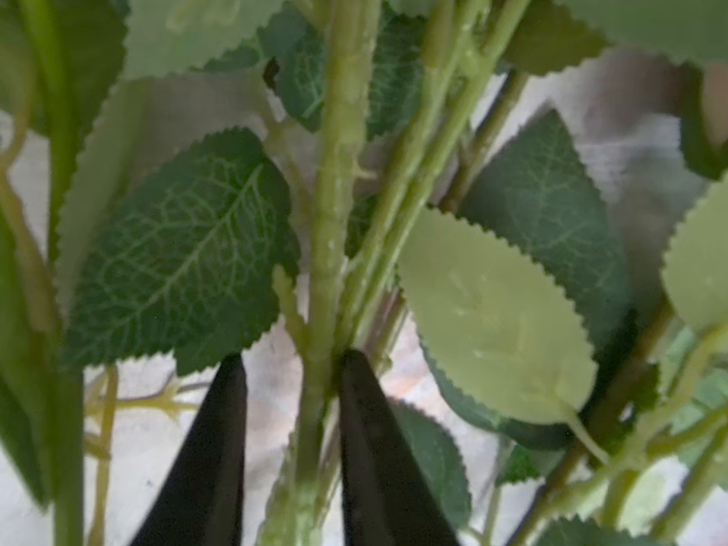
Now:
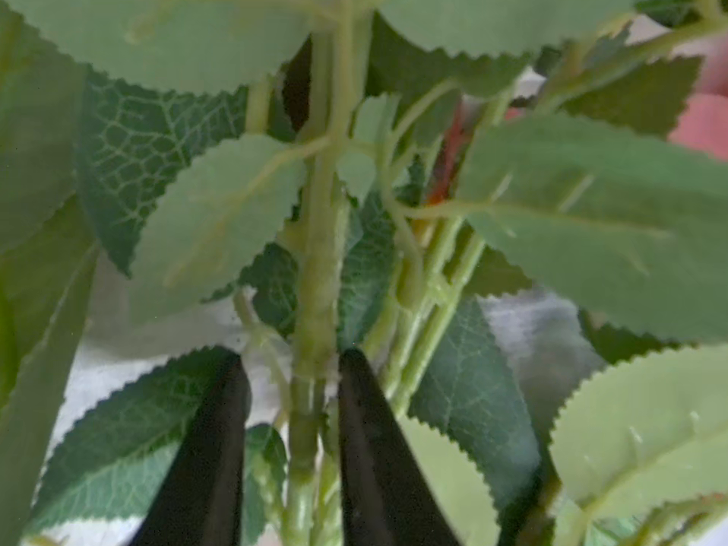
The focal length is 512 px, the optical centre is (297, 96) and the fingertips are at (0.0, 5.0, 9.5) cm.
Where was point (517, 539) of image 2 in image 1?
[609, 389]
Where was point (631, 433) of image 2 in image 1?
out of view
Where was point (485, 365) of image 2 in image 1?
[572, 199]
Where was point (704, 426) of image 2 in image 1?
out of view
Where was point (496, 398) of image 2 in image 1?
[585, 235]
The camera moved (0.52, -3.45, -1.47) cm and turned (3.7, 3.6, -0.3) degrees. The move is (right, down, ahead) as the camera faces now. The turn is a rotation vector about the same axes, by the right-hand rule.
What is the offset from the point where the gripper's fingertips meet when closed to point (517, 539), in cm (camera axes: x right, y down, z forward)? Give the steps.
Same point in image 1: (609, 389)
Lens distortion: small, but non-square pixels can throw off triangulation
Depth by eye: about 12.0 cm
Right of the camera: about 5.2 cm
Down from the camera: about 9.7 cm
From the fingertips = (right, down, depth) - fingertips = (5.2, 9.7, 12.0) - (0.0, 5.0, 9.5) = (5.2, 4.7, 2.5) cm
Would closing now pinch that exact spot? no
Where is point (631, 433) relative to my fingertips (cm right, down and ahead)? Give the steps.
Same point in image 1: out of view, so can't triangulate
Depth by eye: about 10.2 cm
Right of the camera: about 6.7 cm
Down from the camera: about 6.3 cm
From the fingertips = (right, down, depth) - fingertips = (6.7, 6.3, 10.2) - (0.0, 5.0, 9.5) = (6.7, 1.3, 0.7) cm
Would closing now pinch that exact spot? no
